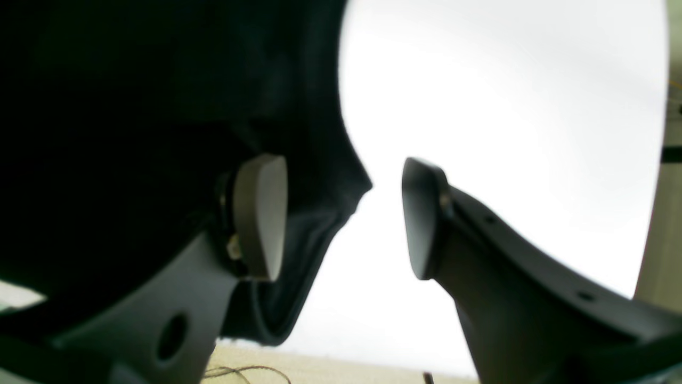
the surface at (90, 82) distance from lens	14 cm
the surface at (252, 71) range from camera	15 cm
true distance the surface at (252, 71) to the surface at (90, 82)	8 cm
